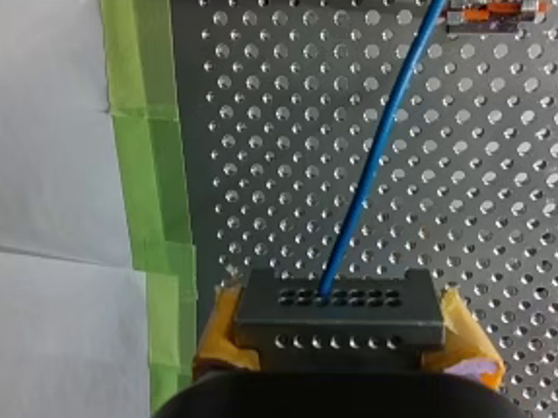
Q1. i need the depth for the spot at pixel (x=327, y=251)
A1. 422mm

Q2. Any idea how far the spot at pixel (x=199, y=337) is from the spot at pixel (x=61, y=290)?
A2. 120mm

Q3. Depth to the spot at pixel (x=69, y=323), please.
A3. 504mm

Q4. Work out how far the spot at pixel (x=294, y=117) is from the camera's viewpoint.
A4. 399mm

Q5. Okay, the spot at pixel (x=209, y=8) versus the spot at pixel (x=199, y=337): which one's closer to the camera?
A5. The spot at pixel (x=209, y=8)

Q6. Estimate how far the spot at pixel (x=209, y=8) lies from the spot at pixel (x=327, y=251) in the physical scene.
A6. 182mm

Q7. So how far away from us is the spot at pixel (x=61, y=290) in this picture?
A7. 494mm

